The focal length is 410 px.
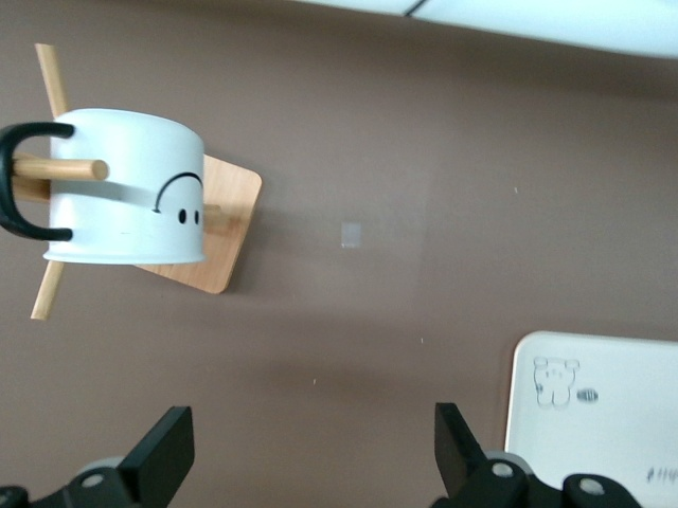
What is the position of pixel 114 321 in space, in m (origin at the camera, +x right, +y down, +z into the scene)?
(-0.291, 0.080, 0.522)

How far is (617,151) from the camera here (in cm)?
51.9

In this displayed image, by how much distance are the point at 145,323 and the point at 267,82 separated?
344 millimetres

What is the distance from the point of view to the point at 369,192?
520mm

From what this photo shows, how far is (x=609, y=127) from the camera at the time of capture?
518 mm

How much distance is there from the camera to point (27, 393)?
0.523 metres

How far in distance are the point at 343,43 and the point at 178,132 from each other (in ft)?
1.125

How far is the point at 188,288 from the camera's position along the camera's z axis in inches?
20.54

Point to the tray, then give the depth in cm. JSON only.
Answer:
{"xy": [613, 392], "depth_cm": 51.9}

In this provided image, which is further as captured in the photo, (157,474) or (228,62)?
(228,62)

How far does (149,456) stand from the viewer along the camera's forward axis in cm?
11.7

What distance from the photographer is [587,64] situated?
1.695ft

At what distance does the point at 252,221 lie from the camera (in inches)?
20.47

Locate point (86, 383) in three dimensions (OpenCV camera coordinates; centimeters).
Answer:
(-32.9, 16.1, 52.3)

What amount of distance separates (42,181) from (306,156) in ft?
1.049

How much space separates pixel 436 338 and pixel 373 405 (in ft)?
0.389

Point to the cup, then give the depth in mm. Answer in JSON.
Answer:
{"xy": [127, 189], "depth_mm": 233}
